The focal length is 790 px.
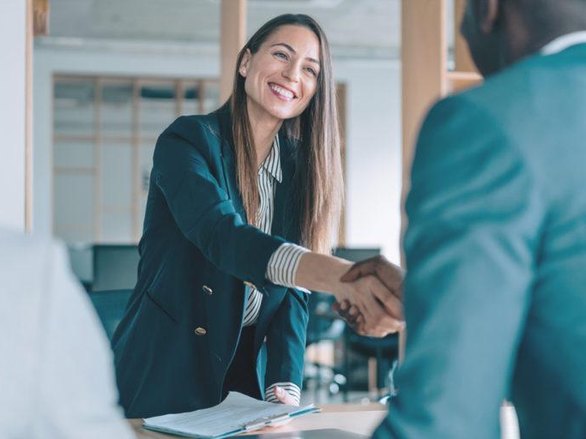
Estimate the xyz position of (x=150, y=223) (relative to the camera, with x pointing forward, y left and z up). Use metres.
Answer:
(1.84, 0.33, -0.01)

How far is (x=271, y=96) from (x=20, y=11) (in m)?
1.38

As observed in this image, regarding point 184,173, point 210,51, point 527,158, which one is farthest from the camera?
point 210,51

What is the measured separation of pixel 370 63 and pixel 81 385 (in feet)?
33.5

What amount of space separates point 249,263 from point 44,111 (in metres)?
9.14

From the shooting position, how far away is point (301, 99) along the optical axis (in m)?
1.98

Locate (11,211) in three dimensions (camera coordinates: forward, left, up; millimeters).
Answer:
(2851, 1019, 30)

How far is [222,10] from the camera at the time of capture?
13.3 ft

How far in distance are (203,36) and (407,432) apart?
9545mm

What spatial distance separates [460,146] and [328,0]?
773 centimetres

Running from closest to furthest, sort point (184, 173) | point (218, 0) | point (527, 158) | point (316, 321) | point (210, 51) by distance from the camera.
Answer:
1. point (527, 158)
2. point (184, 173)
3. point (316, 321)
4. point (218, 0)
5. point (210, 51)

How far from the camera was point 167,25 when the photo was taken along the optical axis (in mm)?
9339

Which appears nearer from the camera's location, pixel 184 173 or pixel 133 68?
pixel 184 173

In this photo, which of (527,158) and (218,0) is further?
(218,0)

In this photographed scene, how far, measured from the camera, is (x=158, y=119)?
1126 cm

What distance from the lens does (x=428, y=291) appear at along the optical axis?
730 millimetres

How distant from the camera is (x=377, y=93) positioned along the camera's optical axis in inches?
432

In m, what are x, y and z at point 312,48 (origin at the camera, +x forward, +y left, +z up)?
(1.98, -0.05, 0.43)

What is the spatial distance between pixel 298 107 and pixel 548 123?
1.29 meters

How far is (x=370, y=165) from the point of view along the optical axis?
10969 millimetres

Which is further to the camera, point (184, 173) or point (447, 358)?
point (184, 173)

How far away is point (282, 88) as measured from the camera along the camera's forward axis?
196 centimetres

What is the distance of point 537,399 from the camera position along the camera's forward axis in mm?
790
